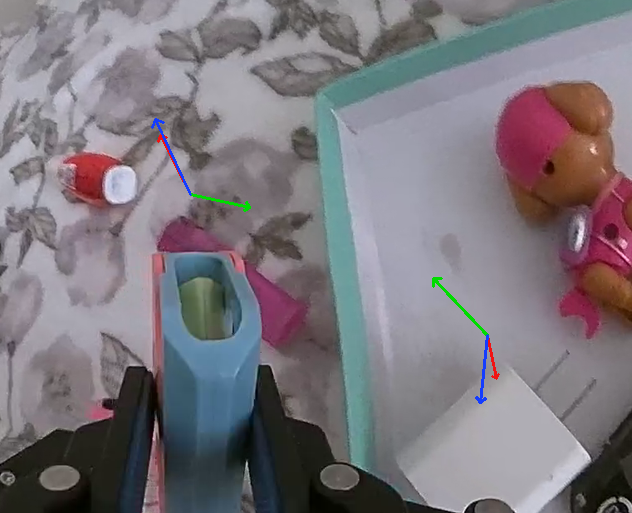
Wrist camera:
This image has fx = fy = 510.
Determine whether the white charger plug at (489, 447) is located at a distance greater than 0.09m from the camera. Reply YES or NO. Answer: YES
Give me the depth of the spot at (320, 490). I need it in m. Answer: 0.077
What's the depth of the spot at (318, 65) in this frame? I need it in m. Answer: 0.230
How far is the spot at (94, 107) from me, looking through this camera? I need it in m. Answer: 0.297
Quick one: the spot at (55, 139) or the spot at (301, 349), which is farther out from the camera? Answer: spot at (55, 139)
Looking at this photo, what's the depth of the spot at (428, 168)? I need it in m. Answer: 0.190
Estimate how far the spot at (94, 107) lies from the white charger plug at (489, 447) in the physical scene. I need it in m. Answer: 0.295
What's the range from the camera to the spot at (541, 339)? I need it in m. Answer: 0.155
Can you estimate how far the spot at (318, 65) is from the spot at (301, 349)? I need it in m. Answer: 0.130
